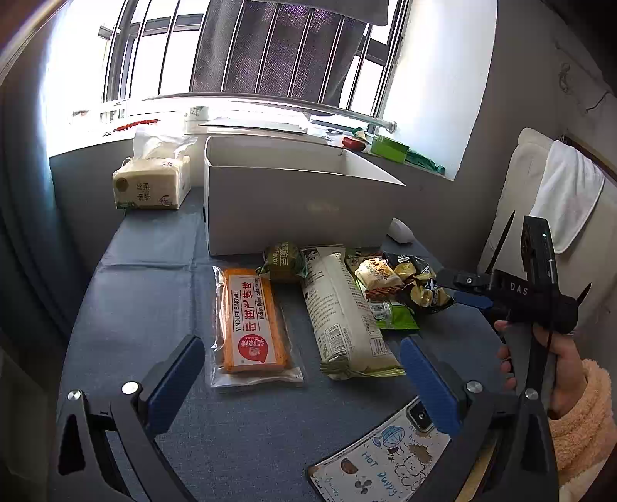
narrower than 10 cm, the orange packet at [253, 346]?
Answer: yes
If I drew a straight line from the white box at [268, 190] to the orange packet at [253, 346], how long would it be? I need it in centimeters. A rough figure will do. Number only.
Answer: 17
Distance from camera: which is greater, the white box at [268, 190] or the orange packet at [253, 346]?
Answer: white box
